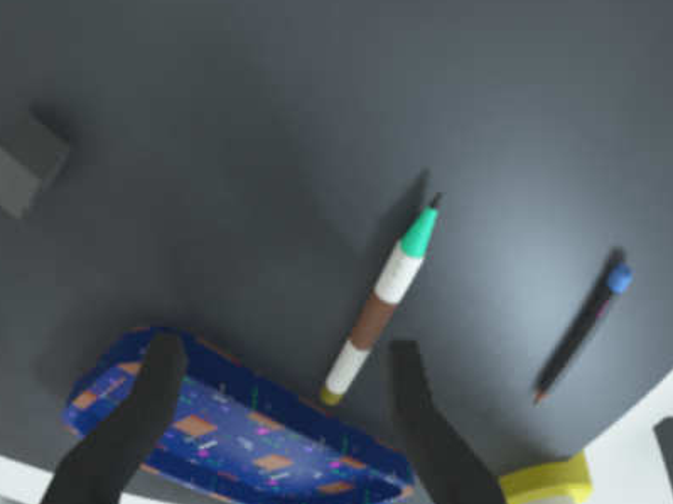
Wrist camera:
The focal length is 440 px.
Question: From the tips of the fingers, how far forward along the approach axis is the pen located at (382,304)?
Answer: 0.2 in.

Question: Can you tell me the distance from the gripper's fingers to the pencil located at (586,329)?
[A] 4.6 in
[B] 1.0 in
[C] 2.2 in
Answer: A

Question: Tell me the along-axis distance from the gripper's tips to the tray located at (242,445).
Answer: 0.8 in.

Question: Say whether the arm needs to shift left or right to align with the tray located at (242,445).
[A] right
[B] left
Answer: B

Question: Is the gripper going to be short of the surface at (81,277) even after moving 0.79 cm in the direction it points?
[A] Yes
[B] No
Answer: A

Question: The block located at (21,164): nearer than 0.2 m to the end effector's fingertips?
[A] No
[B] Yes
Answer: B

